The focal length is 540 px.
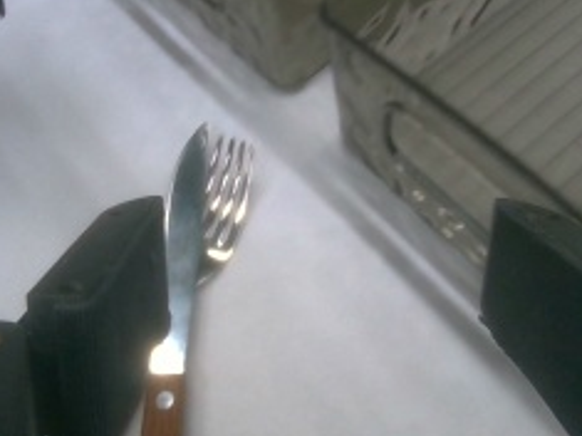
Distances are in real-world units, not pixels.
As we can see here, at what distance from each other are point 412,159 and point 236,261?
3.23 inches

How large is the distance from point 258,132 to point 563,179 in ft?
0.419

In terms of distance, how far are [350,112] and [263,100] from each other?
62mm

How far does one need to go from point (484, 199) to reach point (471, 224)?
21 millimetres

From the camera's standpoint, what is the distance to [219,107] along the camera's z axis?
25.4cm

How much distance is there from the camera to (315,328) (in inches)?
8.06

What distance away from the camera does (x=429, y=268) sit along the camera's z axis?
0.681 ft

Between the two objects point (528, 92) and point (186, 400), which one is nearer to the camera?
point (186, 400)

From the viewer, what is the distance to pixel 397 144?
18.7 centimetres

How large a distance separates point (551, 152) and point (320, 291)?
0.108 meters

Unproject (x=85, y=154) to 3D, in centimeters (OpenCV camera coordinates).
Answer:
(-9.8, -3.0, 25.4)

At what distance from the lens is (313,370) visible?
19.9 centimetres

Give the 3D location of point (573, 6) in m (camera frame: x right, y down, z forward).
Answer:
(0.129, -0.097, 0.245)

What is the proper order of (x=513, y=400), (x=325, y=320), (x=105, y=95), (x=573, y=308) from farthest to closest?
(x=105, y=95), (x=325, y=320), (x=513, y=400), (x=573, y=308)

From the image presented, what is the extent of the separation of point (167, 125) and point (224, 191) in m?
0.049

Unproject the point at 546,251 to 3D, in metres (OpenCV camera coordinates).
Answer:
(0.037, 0.005, 0.079)

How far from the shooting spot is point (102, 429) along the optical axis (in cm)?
6.8

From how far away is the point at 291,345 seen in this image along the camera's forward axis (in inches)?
8.01

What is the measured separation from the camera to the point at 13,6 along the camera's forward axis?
1.002 ft

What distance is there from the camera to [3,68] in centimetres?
28.6

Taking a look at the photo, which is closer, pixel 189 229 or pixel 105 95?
pixel 189 229

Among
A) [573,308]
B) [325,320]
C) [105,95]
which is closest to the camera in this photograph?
[573,308]

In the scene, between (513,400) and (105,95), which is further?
(105,95)
